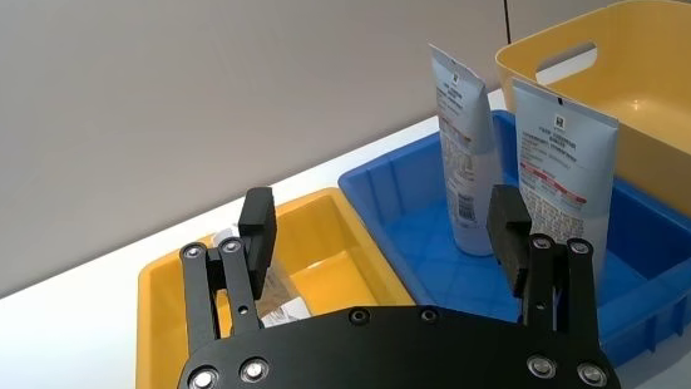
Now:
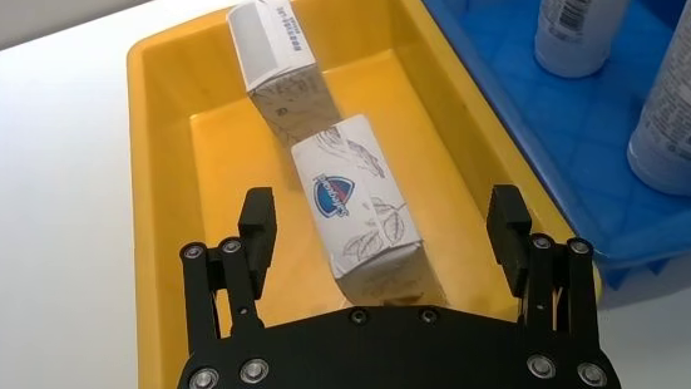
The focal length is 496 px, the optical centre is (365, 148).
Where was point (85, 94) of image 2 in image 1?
[101, 314]
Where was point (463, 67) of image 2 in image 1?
[384, 257]
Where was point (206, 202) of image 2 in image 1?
out of view
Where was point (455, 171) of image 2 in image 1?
hidden
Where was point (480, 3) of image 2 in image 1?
[412, 206]
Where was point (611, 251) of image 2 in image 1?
hidden
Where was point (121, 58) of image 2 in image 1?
[132, 281]
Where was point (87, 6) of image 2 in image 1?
[108, 242]
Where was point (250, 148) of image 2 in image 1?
hidden
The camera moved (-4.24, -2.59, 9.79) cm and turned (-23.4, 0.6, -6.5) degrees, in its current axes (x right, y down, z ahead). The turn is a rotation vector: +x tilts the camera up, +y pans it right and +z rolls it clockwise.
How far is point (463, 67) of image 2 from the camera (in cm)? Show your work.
Same point in image 1: (384, 257)
Lens distortion: small
Corrected for the turn = (384, 257) rotated by (23.4, -0.6, 6.5) degrees = (378, 53)
Disparity in x = 378 - 463 = -85 px
Pixels from centre = 378 - 365 = 13 px
Depth = (focal length * move right - pixels from centre * move ahead) / disparity = (496 * (-4.24) - 13 * 9.79) / (-85) = (-2103.04 - 127.27) / (-85) = -2230.31 / (-85) = 26.2 cm
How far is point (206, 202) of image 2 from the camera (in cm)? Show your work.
Same point in image 1: out of view, so can't triangulate
Estimated depth: about 31.6 cm
